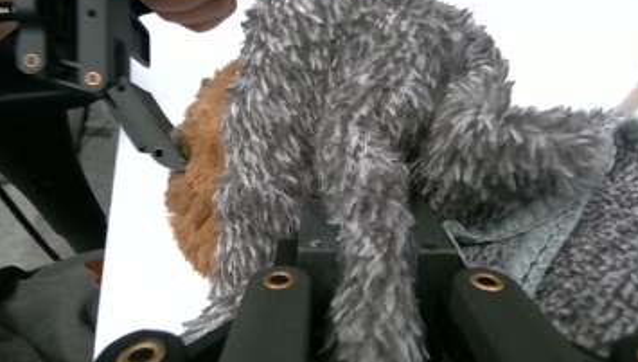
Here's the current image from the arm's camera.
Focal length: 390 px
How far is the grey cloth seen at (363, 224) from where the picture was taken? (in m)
0.079 meters.
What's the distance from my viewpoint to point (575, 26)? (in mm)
353 millimeters.
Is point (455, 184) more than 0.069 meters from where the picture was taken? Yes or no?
Yes.
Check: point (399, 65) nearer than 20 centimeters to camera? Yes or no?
Yes.
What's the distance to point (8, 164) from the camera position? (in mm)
379 millimeters.
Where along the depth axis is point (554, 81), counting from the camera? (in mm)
317 millimeters.
